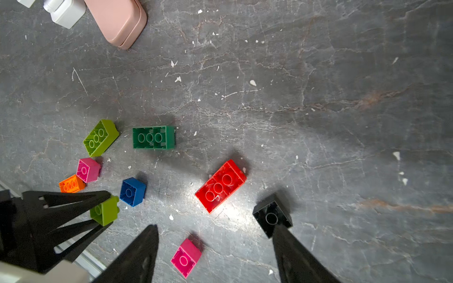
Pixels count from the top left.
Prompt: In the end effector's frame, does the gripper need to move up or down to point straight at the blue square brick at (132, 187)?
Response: Down.

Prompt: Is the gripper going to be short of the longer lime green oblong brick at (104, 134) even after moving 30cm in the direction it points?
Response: No.

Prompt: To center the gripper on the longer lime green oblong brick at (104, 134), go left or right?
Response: left

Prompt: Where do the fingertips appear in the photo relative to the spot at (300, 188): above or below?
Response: Below.

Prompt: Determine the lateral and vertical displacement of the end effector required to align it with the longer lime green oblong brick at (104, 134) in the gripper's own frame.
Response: Left 19.9cm, down 2.4cm.

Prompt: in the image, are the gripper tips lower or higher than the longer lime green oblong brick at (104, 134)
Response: Lower.

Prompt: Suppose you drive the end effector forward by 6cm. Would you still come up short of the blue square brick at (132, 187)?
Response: Yes.

